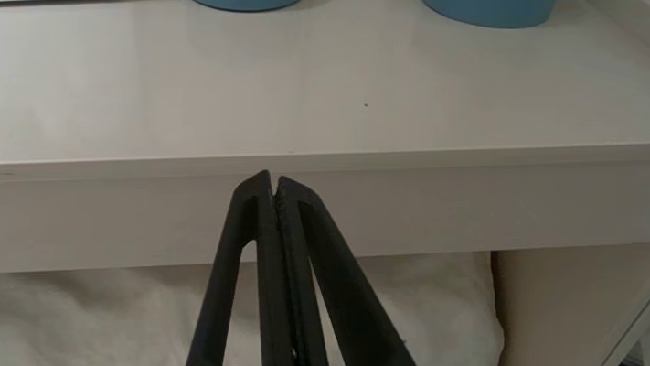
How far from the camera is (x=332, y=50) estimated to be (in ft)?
1.617

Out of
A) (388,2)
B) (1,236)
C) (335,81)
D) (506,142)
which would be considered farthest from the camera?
(388,2)

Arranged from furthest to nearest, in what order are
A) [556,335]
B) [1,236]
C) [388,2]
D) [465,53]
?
1. [556,335]
2. [388,2]
3. [465,53]
4. [1,236]

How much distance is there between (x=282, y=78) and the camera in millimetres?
448

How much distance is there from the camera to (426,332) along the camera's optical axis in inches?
27.70

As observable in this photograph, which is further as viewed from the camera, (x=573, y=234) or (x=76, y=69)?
(x=573, y=234)

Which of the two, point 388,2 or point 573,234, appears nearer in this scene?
point 573,234

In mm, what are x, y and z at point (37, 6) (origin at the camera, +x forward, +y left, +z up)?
(510, 260, 160)

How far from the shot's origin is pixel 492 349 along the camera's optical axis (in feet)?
2.444

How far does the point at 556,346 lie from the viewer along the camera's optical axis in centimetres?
67.7

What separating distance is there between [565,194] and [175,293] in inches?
15.12

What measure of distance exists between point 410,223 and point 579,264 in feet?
0.940

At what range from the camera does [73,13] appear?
50.6 cm

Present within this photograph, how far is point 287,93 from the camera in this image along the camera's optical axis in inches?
16.90

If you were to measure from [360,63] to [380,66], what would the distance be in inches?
0.61

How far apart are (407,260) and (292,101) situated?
34.2cm

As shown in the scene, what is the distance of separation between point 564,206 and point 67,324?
0.501 m

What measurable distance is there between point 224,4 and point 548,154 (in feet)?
0.972

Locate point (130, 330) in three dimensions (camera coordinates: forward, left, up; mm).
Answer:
(621, 215, -162)

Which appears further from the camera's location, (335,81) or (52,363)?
(52,363)

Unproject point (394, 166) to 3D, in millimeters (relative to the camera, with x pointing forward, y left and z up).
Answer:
(395, -41, 10)

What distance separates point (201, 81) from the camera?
431 mm

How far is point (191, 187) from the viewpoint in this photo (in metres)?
0.370
